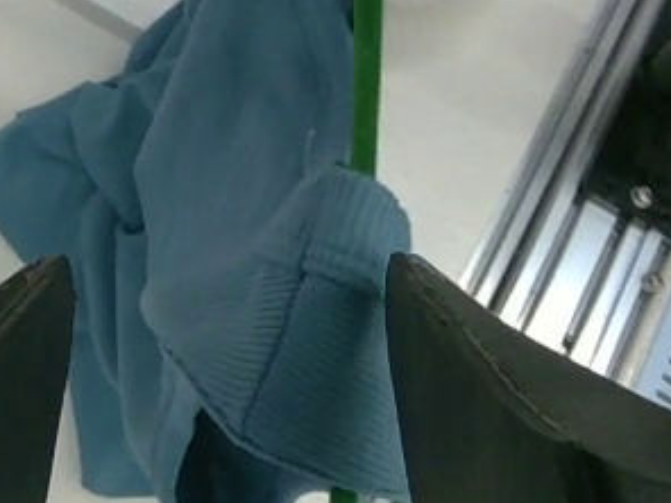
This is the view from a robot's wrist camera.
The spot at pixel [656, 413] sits 0.090 metres from the camera.
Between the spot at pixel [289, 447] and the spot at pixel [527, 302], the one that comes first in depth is the spot at pixel [289, 447].
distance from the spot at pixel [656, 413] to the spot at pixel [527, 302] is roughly 0.486 metres
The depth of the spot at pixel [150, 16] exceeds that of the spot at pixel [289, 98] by 0.339 metres.
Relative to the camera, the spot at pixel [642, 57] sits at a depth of 0.613 metres.
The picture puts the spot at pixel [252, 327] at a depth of 0.164 metres.
